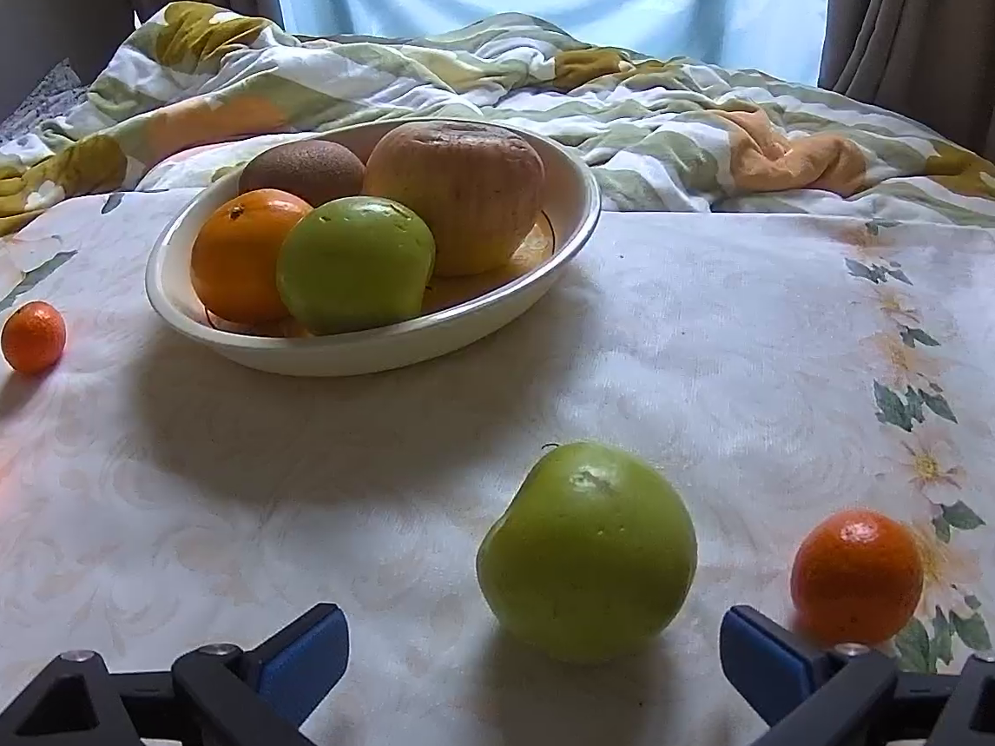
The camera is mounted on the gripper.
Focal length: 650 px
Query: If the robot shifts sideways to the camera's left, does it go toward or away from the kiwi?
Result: toward
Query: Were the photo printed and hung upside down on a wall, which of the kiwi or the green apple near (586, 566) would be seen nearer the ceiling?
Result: the green apple
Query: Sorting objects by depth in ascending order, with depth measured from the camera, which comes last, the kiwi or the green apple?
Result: the kiwi
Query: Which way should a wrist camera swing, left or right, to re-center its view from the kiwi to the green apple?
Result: right
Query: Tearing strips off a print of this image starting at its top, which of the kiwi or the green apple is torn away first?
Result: the kiwi
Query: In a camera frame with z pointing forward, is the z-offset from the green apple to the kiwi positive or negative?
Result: positive
